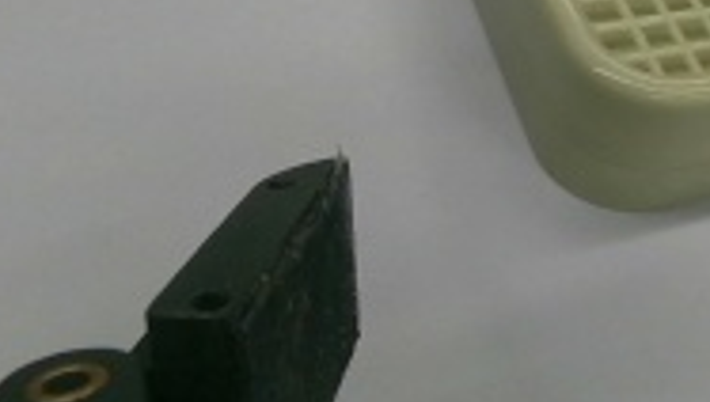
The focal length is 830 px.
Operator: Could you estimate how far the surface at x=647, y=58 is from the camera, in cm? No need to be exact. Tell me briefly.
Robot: The camera is 16 cm from the surface at x=647, y=58.
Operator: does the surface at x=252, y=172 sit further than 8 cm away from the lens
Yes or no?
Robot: Yes.
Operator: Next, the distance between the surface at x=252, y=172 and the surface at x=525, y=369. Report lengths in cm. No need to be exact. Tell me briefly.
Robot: Best guess: 7 cm.
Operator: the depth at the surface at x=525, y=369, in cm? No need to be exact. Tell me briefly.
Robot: 15 cm or so.
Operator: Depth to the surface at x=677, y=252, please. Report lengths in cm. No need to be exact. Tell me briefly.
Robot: That's 16 cm.
